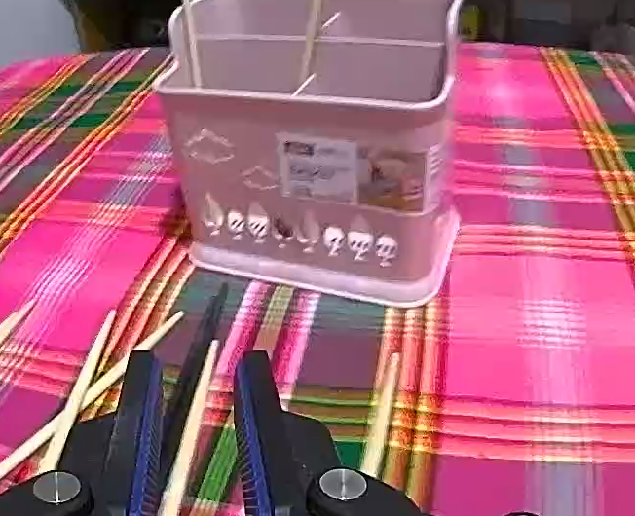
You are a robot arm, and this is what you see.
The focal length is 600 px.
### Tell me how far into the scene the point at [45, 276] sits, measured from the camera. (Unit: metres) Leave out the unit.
0.340

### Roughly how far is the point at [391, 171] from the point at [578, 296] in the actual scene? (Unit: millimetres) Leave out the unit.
128

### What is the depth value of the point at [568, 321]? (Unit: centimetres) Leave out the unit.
28.9

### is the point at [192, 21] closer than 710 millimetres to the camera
Yes.

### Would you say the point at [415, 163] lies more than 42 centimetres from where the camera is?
No.

